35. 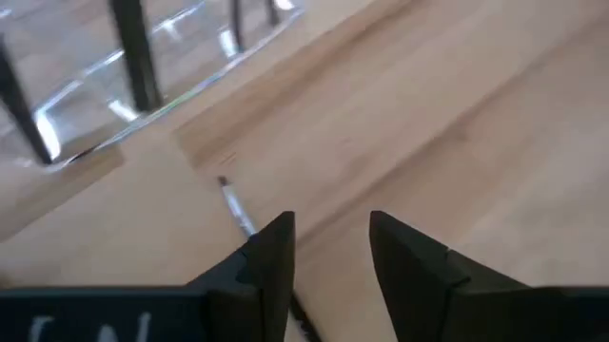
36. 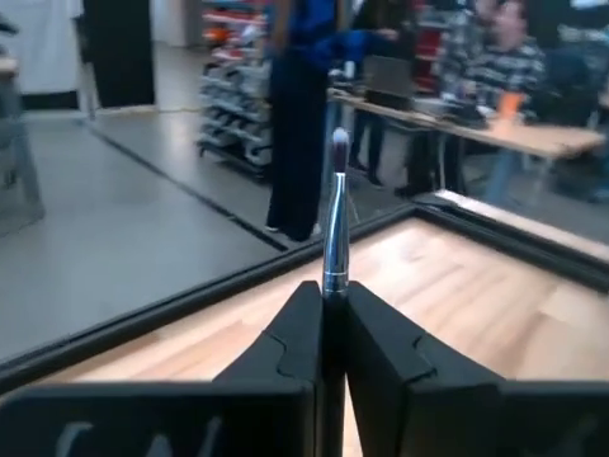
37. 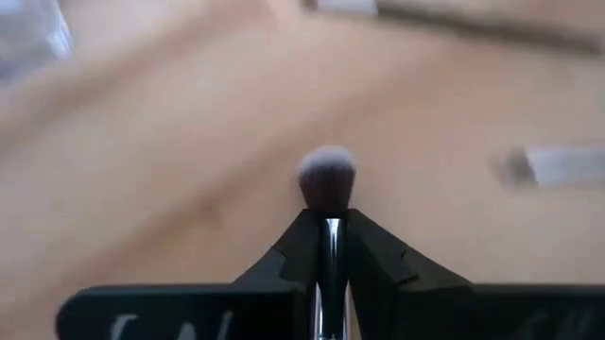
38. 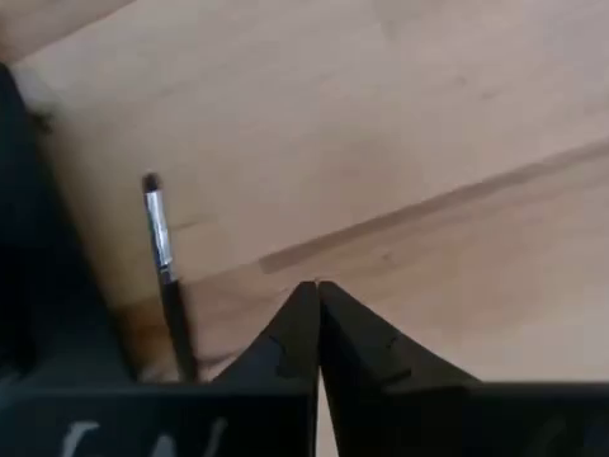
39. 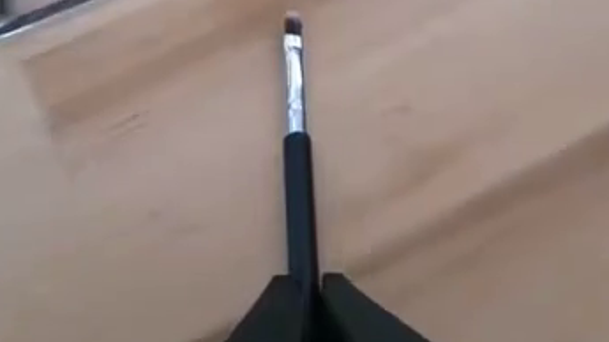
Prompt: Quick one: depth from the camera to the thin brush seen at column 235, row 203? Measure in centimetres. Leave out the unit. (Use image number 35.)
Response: 16.1

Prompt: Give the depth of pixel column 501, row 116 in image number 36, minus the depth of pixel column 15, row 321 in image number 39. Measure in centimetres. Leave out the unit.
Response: 202.8

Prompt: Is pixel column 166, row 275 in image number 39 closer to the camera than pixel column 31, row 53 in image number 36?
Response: yes

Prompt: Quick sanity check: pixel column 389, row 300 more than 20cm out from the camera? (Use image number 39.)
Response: no

